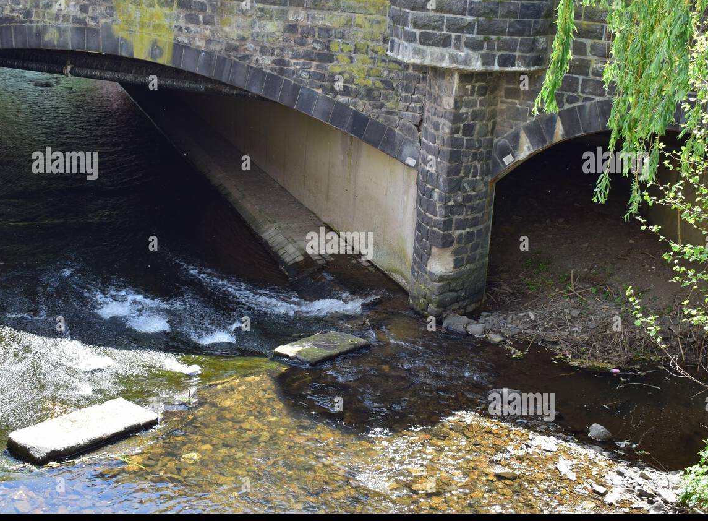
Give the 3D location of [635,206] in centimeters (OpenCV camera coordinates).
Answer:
(225, -43, 639)

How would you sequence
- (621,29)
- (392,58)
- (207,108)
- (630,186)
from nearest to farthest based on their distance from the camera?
(621,29) → (392,58) → (630,186) → (207,108)

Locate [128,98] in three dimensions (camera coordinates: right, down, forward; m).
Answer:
(-5.11, -3.67, 17.94)

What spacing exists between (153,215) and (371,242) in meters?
3.97

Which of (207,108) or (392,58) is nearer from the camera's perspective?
(392,58)

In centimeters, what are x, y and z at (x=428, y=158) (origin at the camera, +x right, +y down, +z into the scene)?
(83, -114, 890)

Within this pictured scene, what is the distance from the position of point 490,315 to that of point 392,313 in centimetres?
115

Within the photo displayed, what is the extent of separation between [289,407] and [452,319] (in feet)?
8.78

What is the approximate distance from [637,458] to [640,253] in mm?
3632

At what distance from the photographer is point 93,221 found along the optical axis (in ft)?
39.8

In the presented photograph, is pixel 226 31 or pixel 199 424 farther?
pixel 226 31

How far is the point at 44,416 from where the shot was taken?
6.81 m

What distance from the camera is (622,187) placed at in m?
10.7

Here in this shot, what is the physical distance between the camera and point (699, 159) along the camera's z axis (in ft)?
19.6

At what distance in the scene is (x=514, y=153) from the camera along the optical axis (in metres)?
8.69

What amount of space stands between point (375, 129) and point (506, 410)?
369cm

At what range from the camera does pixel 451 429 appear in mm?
6994

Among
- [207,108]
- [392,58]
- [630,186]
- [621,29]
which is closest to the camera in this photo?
[621,29]

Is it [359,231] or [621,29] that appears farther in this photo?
[359,231]

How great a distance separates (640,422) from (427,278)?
286 cm

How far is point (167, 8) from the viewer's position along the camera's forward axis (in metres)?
9.59

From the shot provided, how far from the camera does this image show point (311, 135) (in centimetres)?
1196

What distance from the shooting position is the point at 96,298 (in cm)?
959
